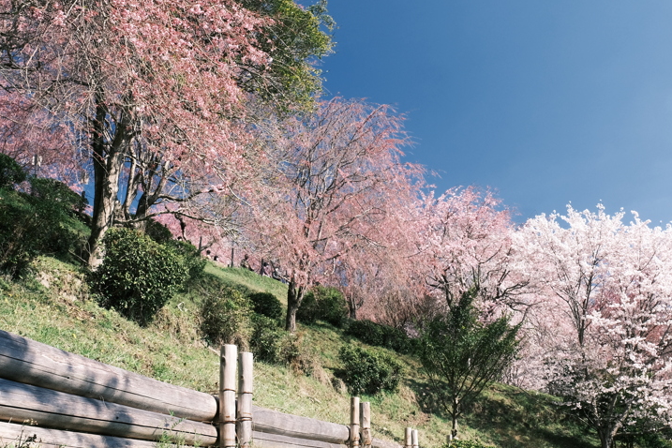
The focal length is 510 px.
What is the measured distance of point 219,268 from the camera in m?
23.7

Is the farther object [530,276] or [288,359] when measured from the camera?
[530,276]

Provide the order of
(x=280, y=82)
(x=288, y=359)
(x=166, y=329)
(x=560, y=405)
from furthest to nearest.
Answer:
(x=560, y=405) > (x=280, y=82) > (x=288, y=359) > (x=166, y=329)

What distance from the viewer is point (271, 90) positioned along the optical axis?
15.3 m

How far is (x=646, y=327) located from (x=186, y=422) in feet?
61.6

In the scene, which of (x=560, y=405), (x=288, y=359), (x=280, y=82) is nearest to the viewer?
(x=288, y=359)

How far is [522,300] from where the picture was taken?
22370 millimetres

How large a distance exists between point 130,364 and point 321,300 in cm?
1262

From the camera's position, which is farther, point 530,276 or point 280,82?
point 530,276

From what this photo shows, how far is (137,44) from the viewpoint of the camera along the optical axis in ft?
27.8

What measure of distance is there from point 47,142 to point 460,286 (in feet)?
53.5

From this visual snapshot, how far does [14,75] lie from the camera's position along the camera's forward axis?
33.0ft

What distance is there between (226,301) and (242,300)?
37.6 inches

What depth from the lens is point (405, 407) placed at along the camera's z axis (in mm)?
14796

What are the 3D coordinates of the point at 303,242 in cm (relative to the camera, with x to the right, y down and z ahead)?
(-90, 52, 1417)

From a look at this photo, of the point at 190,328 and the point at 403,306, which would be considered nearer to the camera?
the point at 190,328

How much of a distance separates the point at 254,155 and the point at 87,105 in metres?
3.56

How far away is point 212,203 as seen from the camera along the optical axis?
518 inches

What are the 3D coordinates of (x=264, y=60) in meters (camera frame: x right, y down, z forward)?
(-1.80, -4.17, 13.20)

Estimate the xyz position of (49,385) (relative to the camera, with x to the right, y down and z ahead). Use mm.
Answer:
(-1972, 1119, 3559)

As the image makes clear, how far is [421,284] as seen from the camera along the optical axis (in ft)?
67.9

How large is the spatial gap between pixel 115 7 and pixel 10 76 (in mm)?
2619

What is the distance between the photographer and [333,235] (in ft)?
53.5
